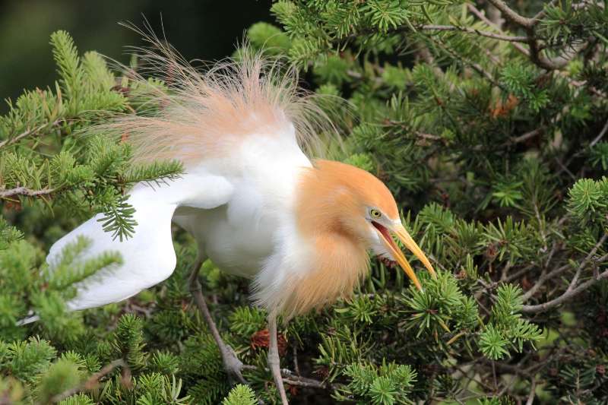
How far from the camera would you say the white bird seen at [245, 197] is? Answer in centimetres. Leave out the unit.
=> 96.5
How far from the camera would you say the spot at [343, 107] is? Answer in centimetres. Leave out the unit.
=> 113.4
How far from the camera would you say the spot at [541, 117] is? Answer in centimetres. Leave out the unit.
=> 104.0
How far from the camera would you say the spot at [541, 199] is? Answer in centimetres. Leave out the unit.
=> 100.8
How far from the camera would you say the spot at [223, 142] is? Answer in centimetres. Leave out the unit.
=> 98.0
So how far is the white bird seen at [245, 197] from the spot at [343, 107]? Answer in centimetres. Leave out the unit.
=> 20.9
